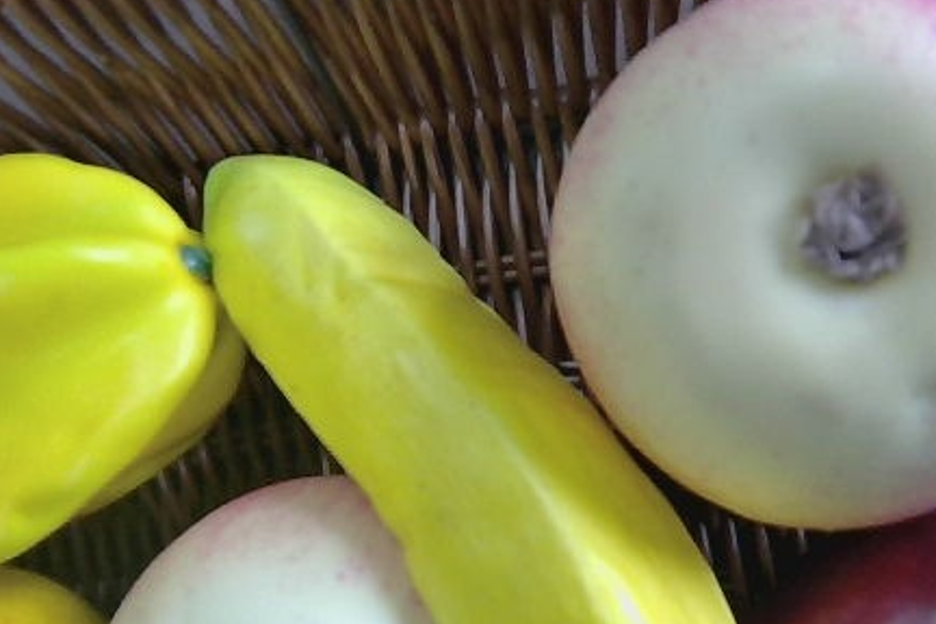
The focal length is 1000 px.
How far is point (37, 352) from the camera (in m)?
0.159
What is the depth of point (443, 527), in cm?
14.4
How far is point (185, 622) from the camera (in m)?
0.153
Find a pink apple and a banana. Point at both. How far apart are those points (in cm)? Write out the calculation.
Pink apple: pixel (837, 226), depth ≈ 12.3 cm
Banana: pixel (577, 605), depth ≈ 13.4 cm
Offset across the image ≈ 5.9 cm
Depth offset = 13.4 - 12.3 = 1.1 cm
Straight-line distance = sqrt(offset across the image^2 + depth offset^2) = sqrt(5.9^2 + 1.1^2) = 6.0 cm
